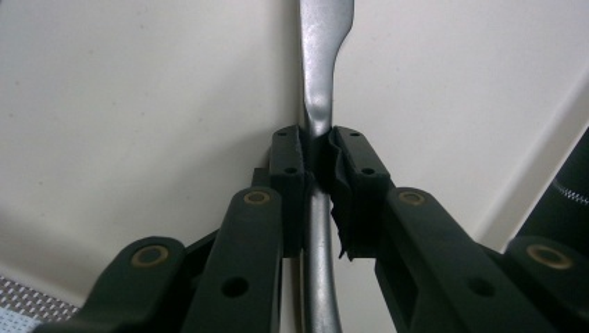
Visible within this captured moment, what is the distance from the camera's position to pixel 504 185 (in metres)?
0.157

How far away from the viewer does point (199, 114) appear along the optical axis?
9.3 centimetres

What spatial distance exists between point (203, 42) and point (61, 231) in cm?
6.7

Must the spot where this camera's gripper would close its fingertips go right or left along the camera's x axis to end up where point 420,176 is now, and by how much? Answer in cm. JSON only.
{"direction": "right", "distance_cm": 4.5}

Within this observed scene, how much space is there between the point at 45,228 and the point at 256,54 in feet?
0.256

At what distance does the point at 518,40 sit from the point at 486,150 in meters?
0.055

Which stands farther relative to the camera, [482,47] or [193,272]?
[482,47]

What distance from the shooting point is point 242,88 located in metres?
0.097

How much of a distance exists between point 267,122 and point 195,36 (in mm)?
34

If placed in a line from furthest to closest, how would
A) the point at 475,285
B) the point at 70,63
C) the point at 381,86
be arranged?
1. the point at 381,86
2. the point at 70,63
3. the point at 475,285

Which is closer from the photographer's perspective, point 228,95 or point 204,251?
point 204,251

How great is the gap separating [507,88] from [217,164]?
144 millimetres

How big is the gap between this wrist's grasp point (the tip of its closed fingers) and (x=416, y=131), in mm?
49

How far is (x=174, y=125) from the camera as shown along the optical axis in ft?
0.296

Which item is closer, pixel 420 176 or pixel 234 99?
pixel 234 99

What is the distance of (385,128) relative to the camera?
12.1 cm

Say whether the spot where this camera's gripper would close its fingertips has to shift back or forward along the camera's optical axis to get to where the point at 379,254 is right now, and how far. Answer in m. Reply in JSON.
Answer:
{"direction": "back", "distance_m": 0.034}

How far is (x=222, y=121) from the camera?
9.6 centimetres

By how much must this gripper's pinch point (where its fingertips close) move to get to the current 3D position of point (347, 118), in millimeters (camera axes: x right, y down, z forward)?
(10, -24, 1)

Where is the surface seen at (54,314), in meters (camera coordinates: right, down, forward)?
(-0.071, 0.044, 0.089)

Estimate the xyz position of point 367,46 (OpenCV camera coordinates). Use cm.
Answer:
(2.8, -4.5, 11.2)

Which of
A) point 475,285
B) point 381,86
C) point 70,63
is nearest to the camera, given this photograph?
point 475,285

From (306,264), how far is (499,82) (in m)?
0.128

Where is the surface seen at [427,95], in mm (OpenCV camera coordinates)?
(57, -30, 127)

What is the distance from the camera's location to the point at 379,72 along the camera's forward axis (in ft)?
0.380

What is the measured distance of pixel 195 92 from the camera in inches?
3.59

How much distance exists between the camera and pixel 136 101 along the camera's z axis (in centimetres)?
8.5
